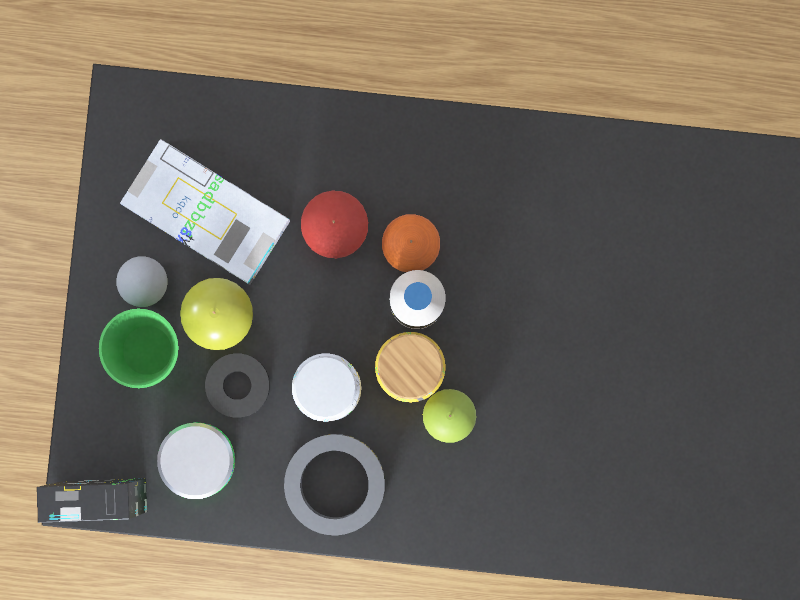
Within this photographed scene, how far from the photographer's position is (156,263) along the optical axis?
273.1 centimetres

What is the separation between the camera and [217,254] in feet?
8.979

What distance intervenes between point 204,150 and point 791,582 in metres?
0.822

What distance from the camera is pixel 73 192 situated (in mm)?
3523

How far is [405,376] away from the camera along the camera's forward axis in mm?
2667

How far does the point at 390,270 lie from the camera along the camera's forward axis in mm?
2770

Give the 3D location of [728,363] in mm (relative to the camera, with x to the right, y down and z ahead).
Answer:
(371, 72, 2766)

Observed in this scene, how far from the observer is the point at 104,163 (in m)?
2.775

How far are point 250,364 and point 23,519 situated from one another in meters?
0.876

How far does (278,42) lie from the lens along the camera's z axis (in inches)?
139.07

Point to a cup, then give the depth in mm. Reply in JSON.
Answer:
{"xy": [138, 348], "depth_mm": 2762}

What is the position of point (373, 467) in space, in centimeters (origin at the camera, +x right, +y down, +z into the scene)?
(-2.9, 18.5, 271.3)

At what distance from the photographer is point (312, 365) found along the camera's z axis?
263.2 cm

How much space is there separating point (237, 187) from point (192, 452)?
0.300 meters

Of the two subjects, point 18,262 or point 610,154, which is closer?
point 610,154

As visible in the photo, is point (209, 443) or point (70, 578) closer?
point (209, 443)

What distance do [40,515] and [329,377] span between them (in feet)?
1.112
